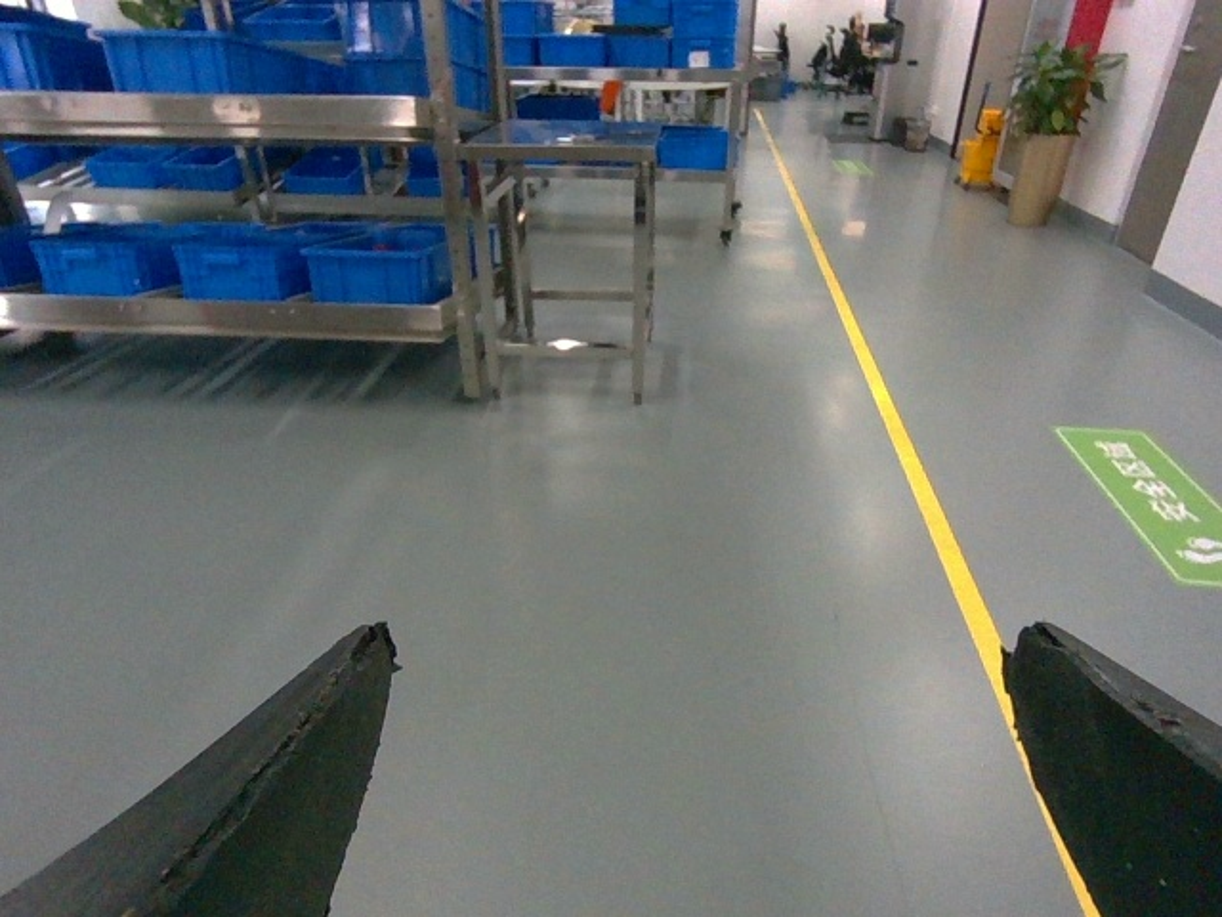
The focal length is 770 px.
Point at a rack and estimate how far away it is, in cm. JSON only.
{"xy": [214, 113], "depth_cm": 192.1}
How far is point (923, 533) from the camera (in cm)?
183.6
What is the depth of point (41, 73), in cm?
197.0
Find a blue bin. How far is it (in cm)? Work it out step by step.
Location: (392, 262)
Edges: (311, 270), (450, 263)
Apparent size = √((450 - 311)² + (270 - 263)²) = 139 px
Actual size ≈ 39.5 cm
Distance from the camera = focal length × actual size / apparent size = 770 × 39.5 / 139 = 218.8 cm
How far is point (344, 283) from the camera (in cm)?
217.5
